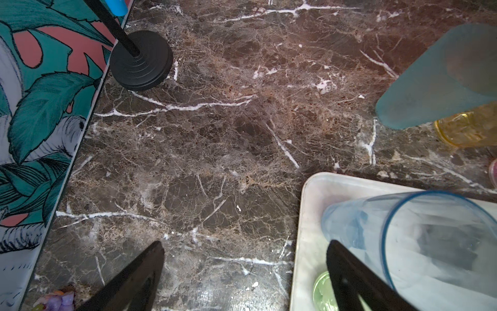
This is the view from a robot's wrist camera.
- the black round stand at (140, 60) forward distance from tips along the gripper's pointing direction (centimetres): 27.9
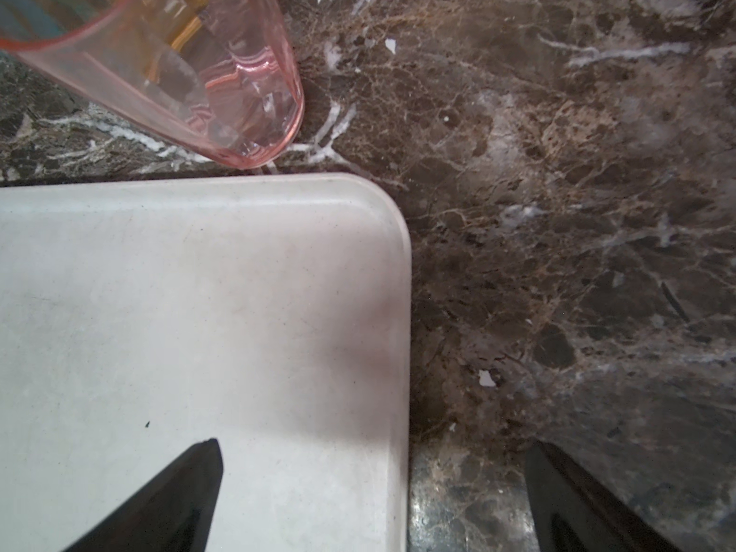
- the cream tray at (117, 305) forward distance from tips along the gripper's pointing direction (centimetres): 8.1
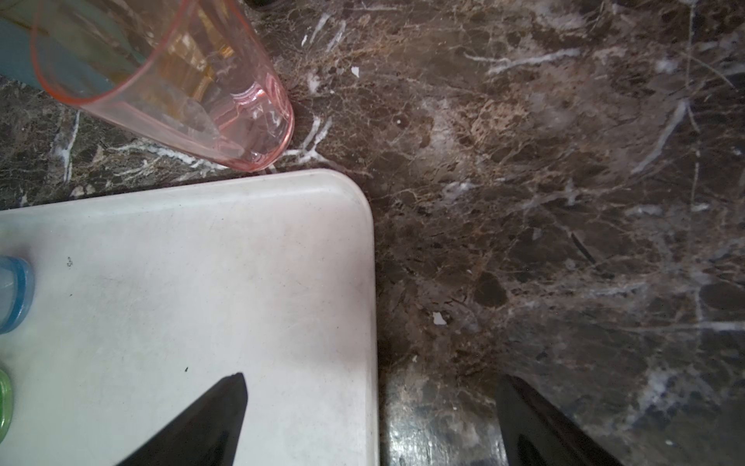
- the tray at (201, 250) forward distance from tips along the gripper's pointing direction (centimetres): 9.6
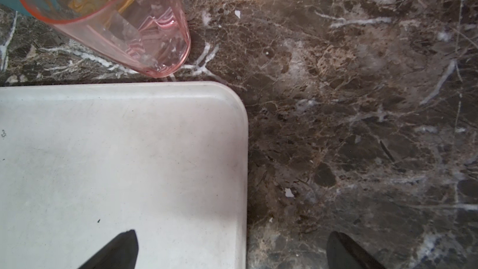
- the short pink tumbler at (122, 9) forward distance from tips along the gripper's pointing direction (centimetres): 5.5
